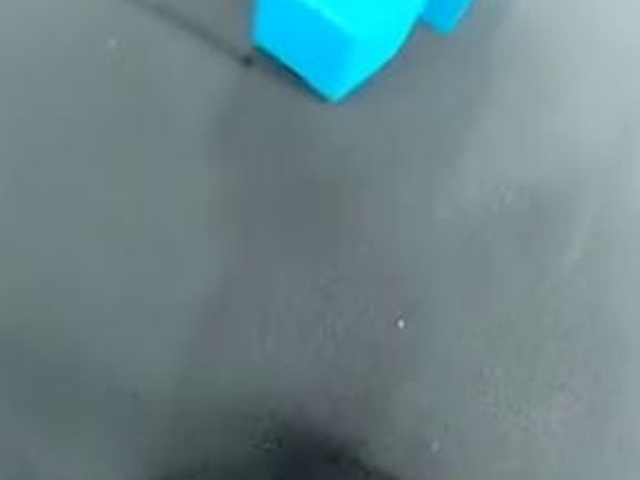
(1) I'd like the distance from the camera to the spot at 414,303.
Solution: about 11.7 centimetres
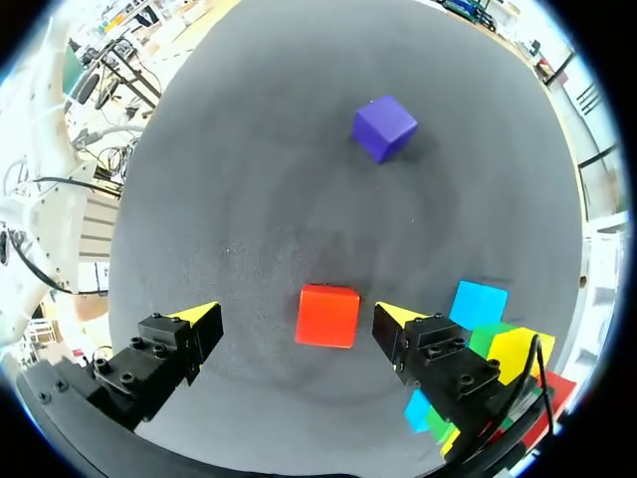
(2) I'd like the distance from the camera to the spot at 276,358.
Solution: about 12.7 centimetres
